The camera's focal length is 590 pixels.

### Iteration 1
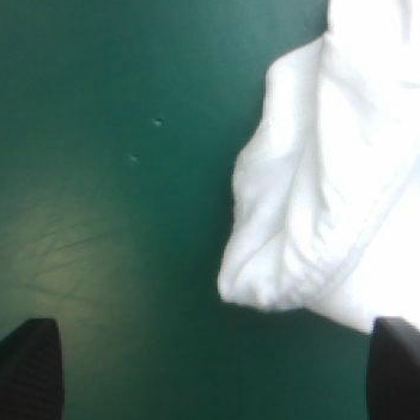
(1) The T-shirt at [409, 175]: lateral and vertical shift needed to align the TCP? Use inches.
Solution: Right 2.2 inches, up 0.8 inches.

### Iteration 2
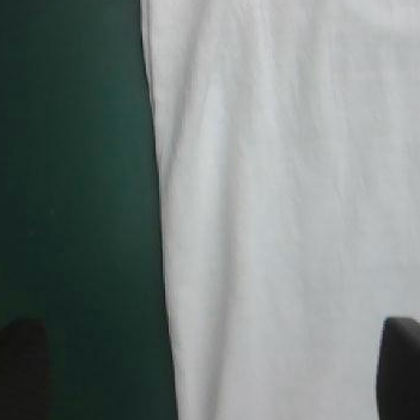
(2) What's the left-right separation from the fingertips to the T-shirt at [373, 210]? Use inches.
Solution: Right 3.1 inches.

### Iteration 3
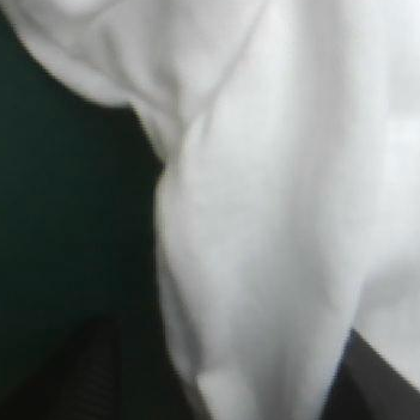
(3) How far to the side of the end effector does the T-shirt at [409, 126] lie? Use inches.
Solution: Right 1.3 inches.
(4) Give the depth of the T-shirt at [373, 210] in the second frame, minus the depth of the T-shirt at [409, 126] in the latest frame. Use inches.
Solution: 7.4 inches.
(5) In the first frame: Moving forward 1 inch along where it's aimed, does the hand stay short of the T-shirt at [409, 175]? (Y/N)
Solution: Y.
